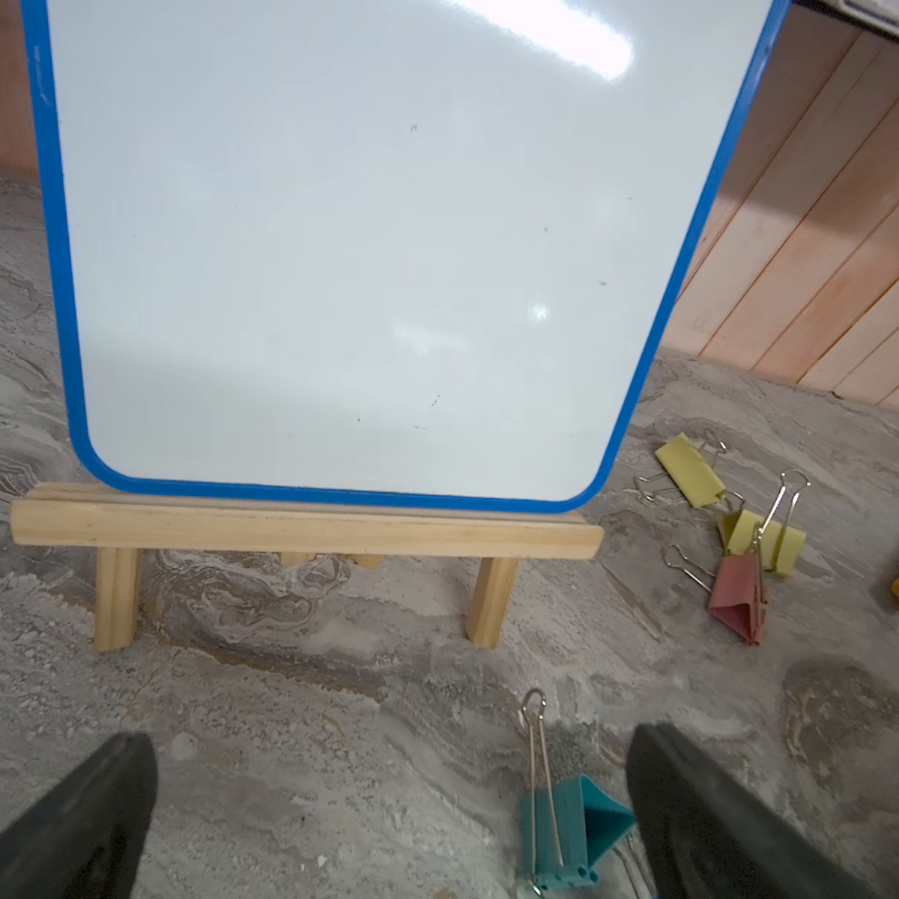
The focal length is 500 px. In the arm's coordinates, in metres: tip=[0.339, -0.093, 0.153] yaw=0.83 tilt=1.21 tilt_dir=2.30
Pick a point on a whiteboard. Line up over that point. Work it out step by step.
Whiteboard: at (377, 207)
Where the gripper would land: (303, 843)
Offset right in the image ≈ -0.013 m (as if seen from straight overhead; perspective puts the point's pixel right of the landing spot)
Offset up in the image ≈ 0.129 m
Image right, in the arm's axes = (cos(yaw), sin(yaw)) = (cos(0.83), sin(0.83)) = (0.675, 0.738)
Image up, in the arm's axes = (-sin(yaw), cos(yaw)) = (-0.738, 0.675)
Move = offset right * image right + offset up * image up = -0.013 * (0.675, 0.738) + 0.129 * (-0.738, 0.675) = (-0.104, 0.077) m
Target = tip + move = (0.339, -0.093) + (-0.104, 0.077) = (0.235, -0.016) m
Distance to move = sqrt((-0.104)^2 + 0.077^2) = 0.129 m
Lined up before moving (within 0.02 m)? 0.129 >= 0.02, so no
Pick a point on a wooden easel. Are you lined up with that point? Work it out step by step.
Wooden easel: at (62, 513)
Where the gripper would land: (303, 843)
Offset right in the image ≈ -0.097 m
Offset up in the image ≈ 0.072 m
Image right, in the arm's axes = (cos(yaw), sin(yaw)) = (cos(0.83), sin(0.83)) = (0.675, 0.738)
Image up, in the arm's axes = (-sin(yaw), cos(yaw)) = (-0.738, 0.675)
Move = offset right * image right + offset up * image up = -0.097 * (0.675, 0.738) + 0.072 * (-0.738, 0.675) = (-0.119, -0.023) m
Target = tip + move = (0.339, -0.093) + (-0.119, -0.023) = (0.220, -0.116) m
Distance to move = sqrt((-0.119)^2 + (-0.023)^2) = 0.121 m
Lined up (within 0.02 m)? 0.121 >= 0.02, so no
